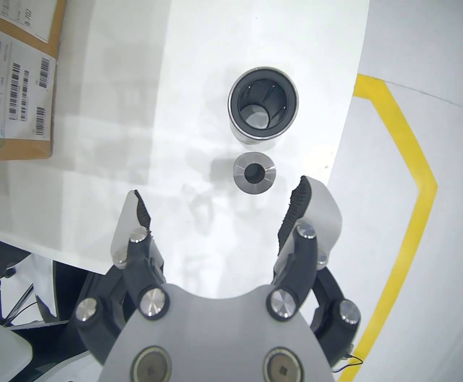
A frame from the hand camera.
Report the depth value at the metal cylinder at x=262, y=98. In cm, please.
16.2 cm
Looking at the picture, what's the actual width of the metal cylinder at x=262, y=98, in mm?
51 mm
